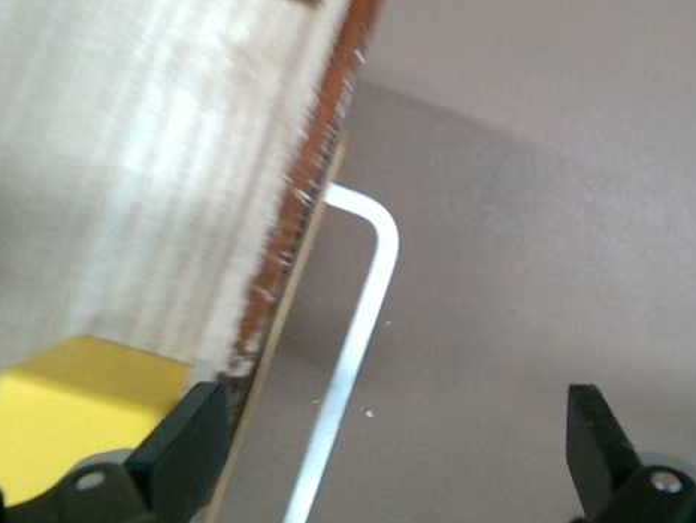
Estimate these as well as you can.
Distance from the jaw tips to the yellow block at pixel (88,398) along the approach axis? 1.8 cm
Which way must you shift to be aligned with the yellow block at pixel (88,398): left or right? left
